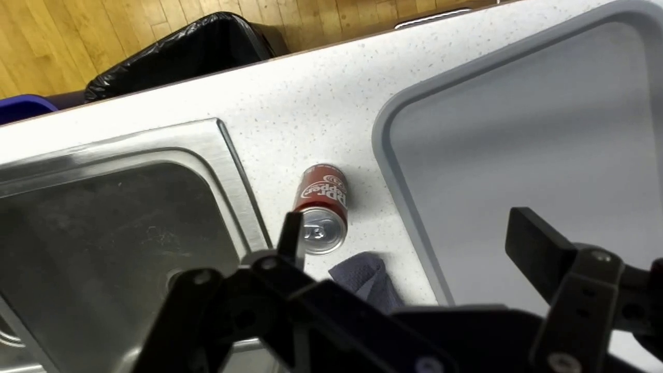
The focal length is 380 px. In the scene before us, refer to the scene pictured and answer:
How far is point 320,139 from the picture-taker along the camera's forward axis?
42.0 centimetres

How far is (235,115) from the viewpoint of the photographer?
0.41 m

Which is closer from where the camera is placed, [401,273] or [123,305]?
[401,273]

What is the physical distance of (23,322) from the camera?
633 millimetres

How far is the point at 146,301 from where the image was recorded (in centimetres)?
69.0

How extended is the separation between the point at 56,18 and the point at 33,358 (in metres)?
1.12

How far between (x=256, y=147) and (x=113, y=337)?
55.0 cm

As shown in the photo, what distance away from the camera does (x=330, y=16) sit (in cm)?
119.8

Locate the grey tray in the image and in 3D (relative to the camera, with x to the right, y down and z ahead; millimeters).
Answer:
(518, 145), at (202, -45, 417)

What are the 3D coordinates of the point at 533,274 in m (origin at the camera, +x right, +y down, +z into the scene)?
(0.074, 0.032, 0.140)

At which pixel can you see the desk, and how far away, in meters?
(296,108), 0.406 meters

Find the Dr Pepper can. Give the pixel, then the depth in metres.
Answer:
(321, 197), 0.358 metres

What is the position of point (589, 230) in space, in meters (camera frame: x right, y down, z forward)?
(0.306, 0.052, 0.457)

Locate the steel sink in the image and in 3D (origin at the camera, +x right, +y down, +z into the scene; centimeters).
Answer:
[129, 223], at (-32.9, 5.7, 61.1)

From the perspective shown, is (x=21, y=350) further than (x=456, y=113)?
Yes

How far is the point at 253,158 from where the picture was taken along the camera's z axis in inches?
16.96

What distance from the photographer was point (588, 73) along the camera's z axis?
0.38 m

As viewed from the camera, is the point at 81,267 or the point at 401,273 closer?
the point at 401,273

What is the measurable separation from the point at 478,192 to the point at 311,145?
0.660 feet

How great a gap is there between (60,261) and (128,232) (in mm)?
136

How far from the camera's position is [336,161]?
43.1 cm
